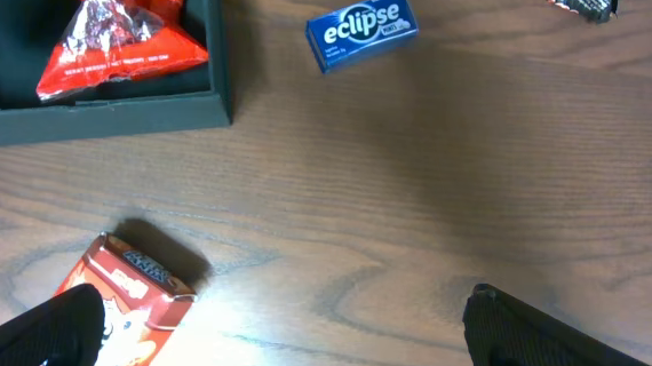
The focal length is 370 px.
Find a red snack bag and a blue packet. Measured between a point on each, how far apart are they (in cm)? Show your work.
Red snack bag: at (119, 46), depth ≈ 23.0 cm
Blue packet: at (366, 29), depth ≈ 27.2 cm
Difference in the image plane ≈ 16.6 cm
Depth difference = 27.2 − 23.0 = 4.2 cm
Straight-line distance = √(difference in the image plane² + depth difference²) = √(16.6² + 4.2²) = 17.1 cm
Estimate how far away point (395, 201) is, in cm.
28.5
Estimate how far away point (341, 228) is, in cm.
28.1
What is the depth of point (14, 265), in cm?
26.5
